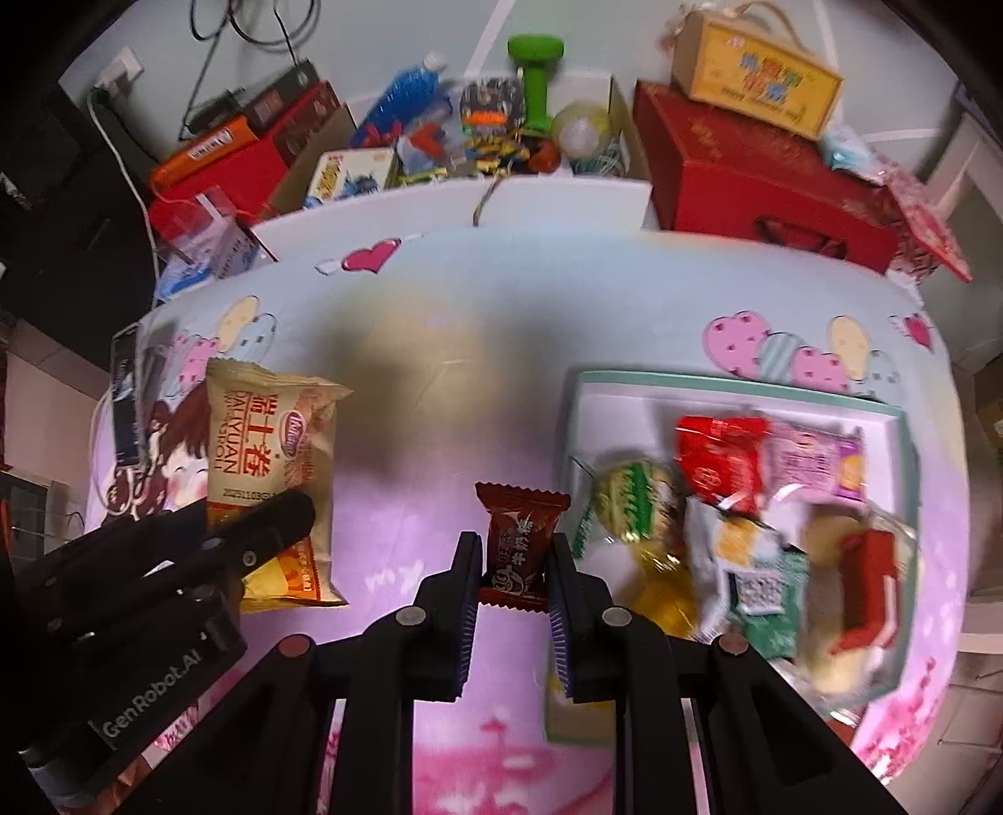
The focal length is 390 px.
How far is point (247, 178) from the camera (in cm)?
32.4
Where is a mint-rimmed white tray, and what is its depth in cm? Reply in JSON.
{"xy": [627, 390], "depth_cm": 24.1}
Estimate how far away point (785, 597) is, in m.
0.16
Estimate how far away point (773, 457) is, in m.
0.20
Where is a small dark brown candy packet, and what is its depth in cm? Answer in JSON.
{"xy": [518, 541], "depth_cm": 11.3}
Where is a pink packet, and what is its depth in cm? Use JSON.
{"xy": [814, 467], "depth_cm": 18.4}
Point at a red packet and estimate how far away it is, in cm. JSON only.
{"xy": [721, 462], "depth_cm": 18.4}
